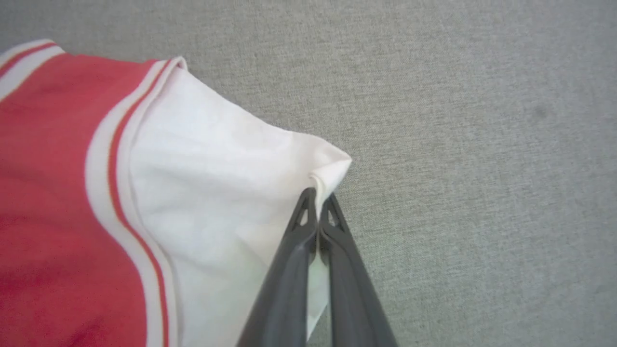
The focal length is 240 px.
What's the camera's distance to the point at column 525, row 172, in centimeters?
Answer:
Approximately 13 centimeters.
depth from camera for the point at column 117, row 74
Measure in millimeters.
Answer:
It's about 122 millimeters away.
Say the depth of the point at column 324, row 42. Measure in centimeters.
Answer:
Somewhere near 13 centimeters.
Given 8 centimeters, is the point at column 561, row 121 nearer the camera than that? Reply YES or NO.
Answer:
NO
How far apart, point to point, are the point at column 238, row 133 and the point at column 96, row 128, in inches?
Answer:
It's about 3 inches.
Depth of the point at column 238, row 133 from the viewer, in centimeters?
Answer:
It's roughly 12 centimeters from the lens.
